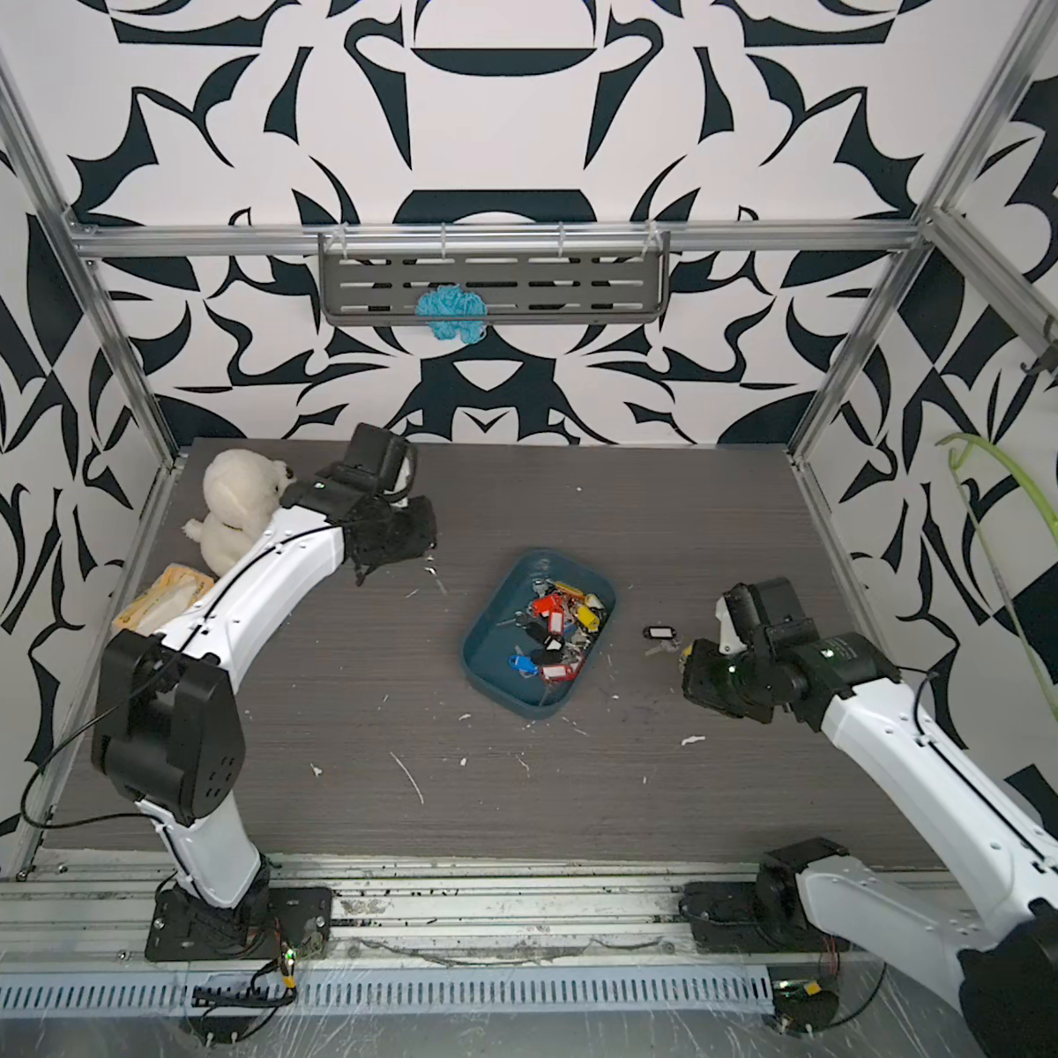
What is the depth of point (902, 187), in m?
0.912
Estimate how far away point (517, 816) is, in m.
0.835
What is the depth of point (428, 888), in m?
0.786
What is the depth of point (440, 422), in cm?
121.6
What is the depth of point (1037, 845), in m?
0.435
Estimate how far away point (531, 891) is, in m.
0.788
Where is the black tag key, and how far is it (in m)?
(666, 637), 0.985 m
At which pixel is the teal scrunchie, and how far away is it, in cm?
(451, 312), 92.3 cm
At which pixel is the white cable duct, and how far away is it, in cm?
(157, 993), 71.4 cm
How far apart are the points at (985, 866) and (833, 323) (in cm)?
87.3
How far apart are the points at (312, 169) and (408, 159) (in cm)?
12.7
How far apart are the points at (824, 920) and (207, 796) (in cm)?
56.7
